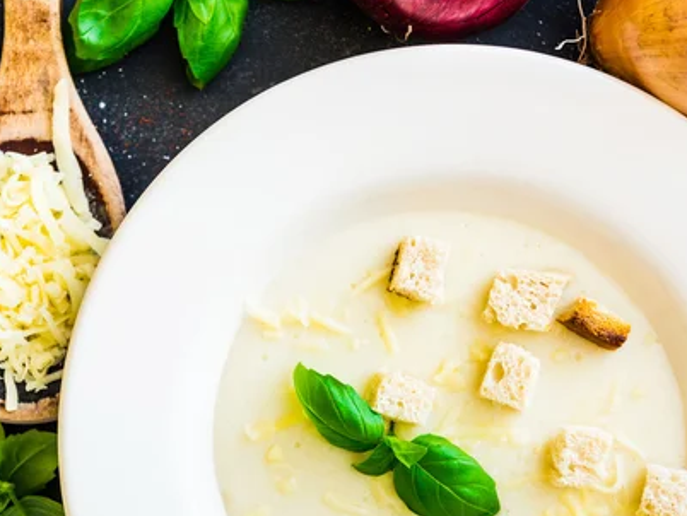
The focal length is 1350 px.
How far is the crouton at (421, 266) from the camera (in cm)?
41.0
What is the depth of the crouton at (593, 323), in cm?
40.9
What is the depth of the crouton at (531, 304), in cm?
41.0
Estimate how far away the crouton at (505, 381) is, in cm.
40.9
